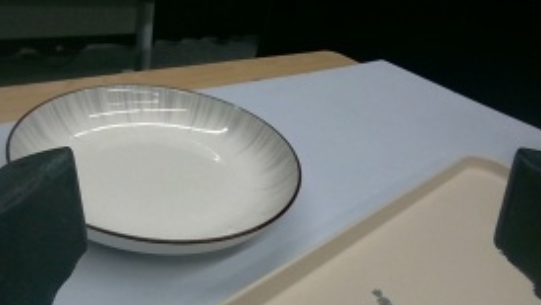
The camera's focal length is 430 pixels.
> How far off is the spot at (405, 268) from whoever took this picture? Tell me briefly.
Approximately 273 mm.
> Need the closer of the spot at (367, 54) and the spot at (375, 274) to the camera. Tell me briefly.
Looks like the spot at (375, 274).
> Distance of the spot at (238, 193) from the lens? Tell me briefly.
Looks like 304 mm.
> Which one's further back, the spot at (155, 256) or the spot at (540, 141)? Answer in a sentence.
The farther one is the spot at (540, 141).
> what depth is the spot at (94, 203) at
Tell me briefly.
259 mm from the camera.
